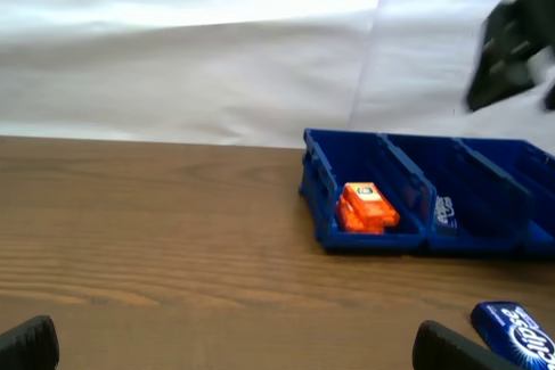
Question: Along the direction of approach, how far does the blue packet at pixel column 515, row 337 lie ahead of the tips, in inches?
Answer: 5.7 in.

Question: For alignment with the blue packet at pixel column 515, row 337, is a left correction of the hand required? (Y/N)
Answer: N.

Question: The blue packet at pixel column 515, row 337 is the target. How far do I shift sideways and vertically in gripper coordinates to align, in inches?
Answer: Right: 8.2 in, down: 5.4 in.

